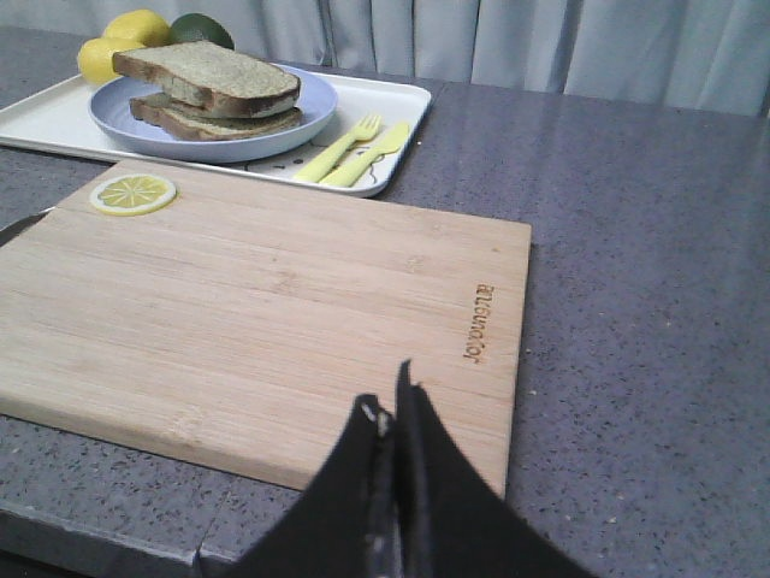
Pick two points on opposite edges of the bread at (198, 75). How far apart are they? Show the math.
True span: about 15.6 cm
Edges: (125, 50), (291, 107)
Span in the image = sqrt((291 - 125)^2 + (107 - 50)^2) = 176 px
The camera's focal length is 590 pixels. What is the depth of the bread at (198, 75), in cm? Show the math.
Depth = focal length * true span / span in the image = 590 * 15.6 / 176 = 52.3 cm
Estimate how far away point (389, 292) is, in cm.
35.8
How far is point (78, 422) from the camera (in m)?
0.278
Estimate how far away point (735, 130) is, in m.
0.649
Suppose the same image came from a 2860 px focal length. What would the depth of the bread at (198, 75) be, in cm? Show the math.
Depth = focal length * true span / span in the image = 2860 * 15.6 / 176 = 253.5 cm
